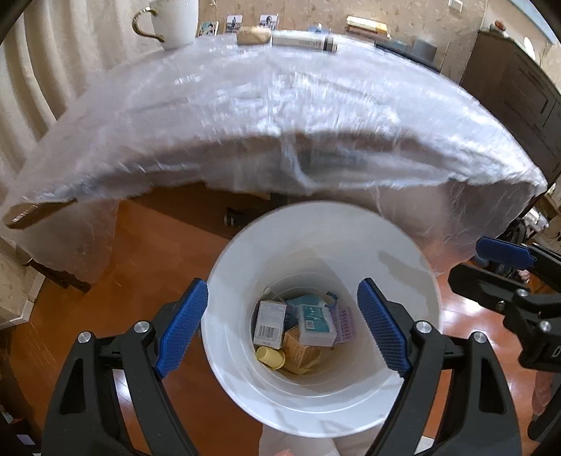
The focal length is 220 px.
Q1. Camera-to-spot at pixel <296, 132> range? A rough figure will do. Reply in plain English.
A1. It's 11 cm away.

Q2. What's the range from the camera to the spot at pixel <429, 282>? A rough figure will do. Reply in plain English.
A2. Close to 23 cm.

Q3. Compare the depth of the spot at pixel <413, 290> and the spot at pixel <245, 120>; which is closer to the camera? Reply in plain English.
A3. The spot at pixel <245, 120> is in front.

